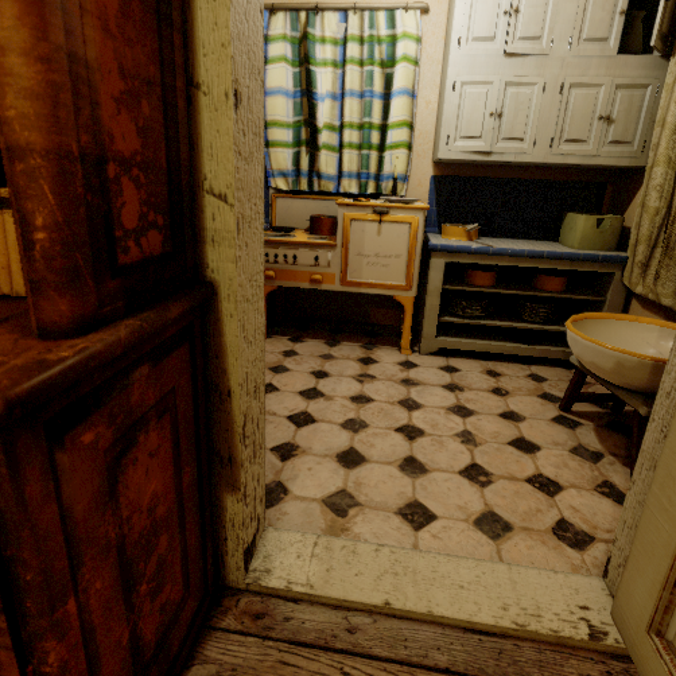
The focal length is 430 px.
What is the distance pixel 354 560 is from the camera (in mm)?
1432

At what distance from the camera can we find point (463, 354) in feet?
10.5

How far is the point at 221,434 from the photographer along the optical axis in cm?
116

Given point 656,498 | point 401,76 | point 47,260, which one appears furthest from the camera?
point 401,76

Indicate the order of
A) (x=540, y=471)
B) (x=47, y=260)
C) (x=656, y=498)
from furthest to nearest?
(x=540, y=471)
(x=656, y=498)
(x=47, y=260)

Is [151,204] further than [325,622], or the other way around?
[325,622]

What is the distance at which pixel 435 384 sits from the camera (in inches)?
107

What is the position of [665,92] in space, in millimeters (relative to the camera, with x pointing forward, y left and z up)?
(2424, -1874, 1412)

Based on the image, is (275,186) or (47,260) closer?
(47,260)

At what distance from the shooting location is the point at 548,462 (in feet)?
6.66

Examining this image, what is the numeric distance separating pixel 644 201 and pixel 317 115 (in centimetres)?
223

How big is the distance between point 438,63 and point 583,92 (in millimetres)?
1022

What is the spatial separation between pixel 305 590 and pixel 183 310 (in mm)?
950

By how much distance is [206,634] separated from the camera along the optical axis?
1.22 metres

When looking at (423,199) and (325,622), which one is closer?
(325,622)

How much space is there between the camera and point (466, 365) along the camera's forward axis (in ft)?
9.93

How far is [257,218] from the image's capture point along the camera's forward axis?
112cm

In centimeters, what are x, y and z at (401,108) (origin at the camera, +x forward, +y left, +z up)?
(306, -46, 168)

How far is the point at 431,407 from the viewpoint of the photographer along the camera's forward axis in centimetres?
245

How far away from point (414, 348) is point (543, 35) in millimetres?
2148

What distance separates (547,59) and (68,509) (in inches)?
126

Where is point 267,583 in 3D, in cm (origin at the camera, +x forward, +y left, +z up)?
(134, 21, -74)

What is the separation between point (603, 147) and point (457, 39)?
114cm
